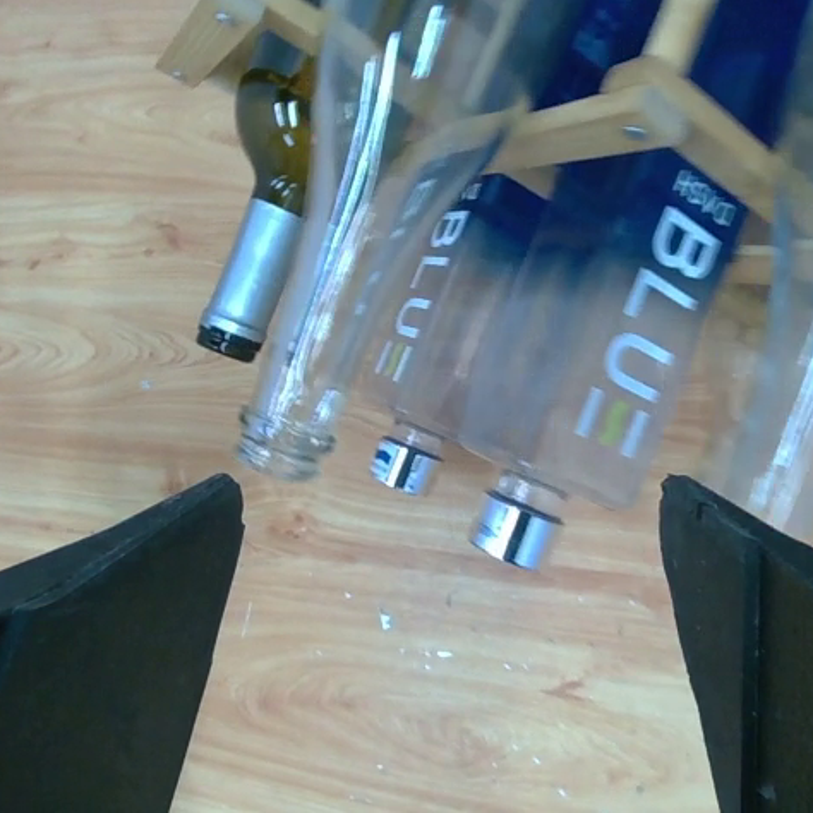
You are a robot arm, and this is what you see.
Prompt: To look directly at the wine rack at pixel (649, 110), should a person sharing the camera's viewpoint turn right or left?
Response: right

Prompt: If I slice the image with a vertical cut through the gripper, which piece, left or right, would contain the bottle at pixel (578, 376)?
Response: right

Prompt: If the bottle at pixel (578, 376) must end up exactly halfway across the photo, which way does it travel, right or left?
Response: left

